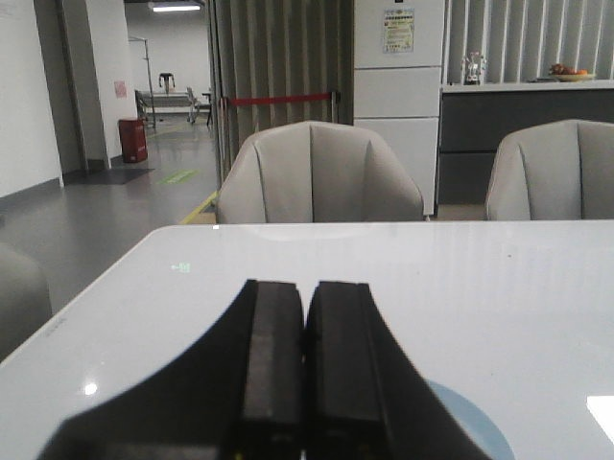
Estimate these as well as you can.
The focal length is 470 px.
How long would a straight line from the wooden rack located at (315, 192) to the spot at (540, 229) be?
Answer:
This image doesn't seem to have a wooden rack in it.
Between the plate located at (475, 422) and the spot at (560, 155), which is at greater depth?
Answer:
the spot at (560, 155)
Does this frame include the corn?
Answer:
no
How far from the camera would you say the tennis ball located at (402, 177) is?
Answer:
I can't see the tennis ball here.
